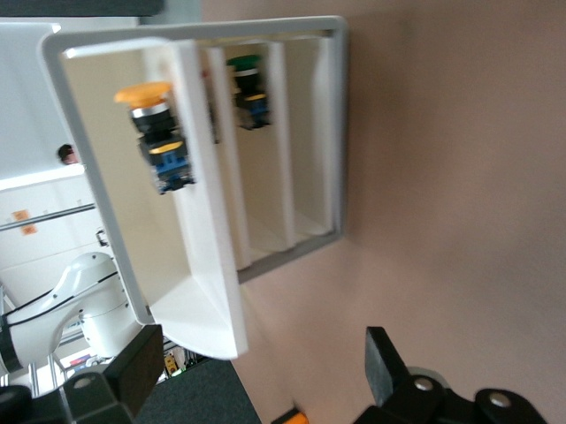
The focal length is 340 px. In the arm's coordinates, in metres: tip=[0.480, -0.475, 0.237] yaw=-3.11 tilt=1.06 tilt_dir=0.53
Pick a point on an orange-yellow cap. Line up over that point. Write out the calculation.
Orange-yellow cap: at (146, 94)
Where the gripper would land: (520, 207)
Gap right in the image ≈ -0.176 m
Gap up in the image ≈ 0.090 m
Image right, in the arm's axes = (cos(yaw), sin(yaw)) = (cos(-3.11), sin(-3.11)) = (-1.000, -0.032)
Image up, in the arm's axes = (-sin(yaw), cos(yaw)) = (0.032, -1.000)
Move = gap right × image right + gap up × image up = -0.176 × (-1.000, -0.032) + 0.090 × (0.032, -1.000) = (0.179, -0.084) m
Target = tip + move = (0.480, -0.475) + (0.179, -0.084) = (0.659, -0.559) m
Distance to move = √(0.179² + (-0.084)²) = 0.198 m
Lined up already (within 0.02 m)? 0.198 ≥ 0.02, so no
